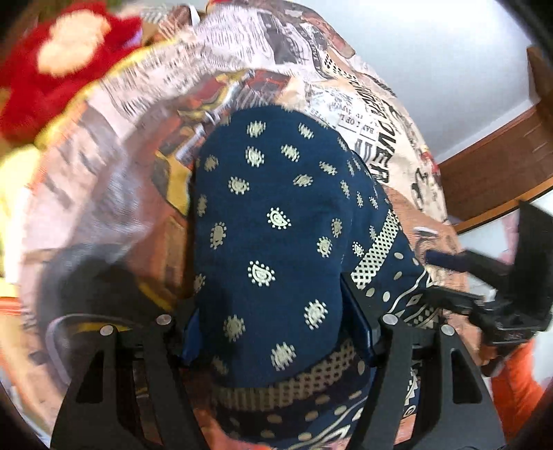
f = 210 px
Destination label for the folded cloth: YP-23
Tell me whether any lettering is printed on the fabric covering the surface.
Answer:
Yes, there is lettering printed on the fabric.
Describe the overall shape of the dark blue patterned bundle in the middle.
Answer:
It is a rounded, roughly egg-shaped bundle with a folded, creased side.
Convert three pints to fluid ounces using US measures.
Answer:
Three US pints equal 48 US fluid ounces.
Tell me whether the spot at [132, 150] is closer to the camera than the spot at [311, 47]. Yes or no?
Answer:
yes
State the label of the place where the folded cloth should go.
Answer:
The folded cloth should go to YP-23.
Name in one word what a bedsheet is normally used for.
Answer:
Sleeping
